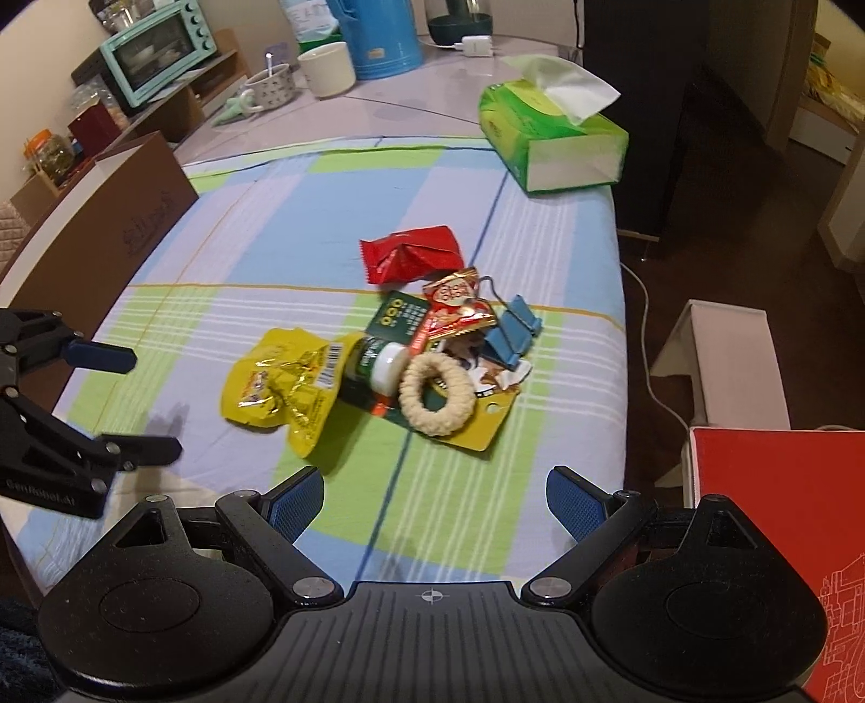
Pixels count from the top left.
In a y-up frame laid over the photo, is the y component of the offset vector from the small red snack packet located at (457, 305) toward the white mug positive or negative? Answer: positive
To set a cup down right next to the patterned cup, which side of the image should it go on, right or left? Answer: left
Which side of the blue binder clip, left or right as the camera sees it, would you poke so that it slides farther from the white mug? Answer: left
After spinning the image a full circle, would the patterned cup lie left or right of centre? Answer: left
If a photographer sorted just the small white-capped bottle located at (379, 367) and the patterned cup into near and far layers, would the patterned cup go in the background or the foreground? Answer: the background
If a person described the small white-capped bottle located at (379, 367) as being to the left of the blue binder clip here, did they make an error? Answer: no
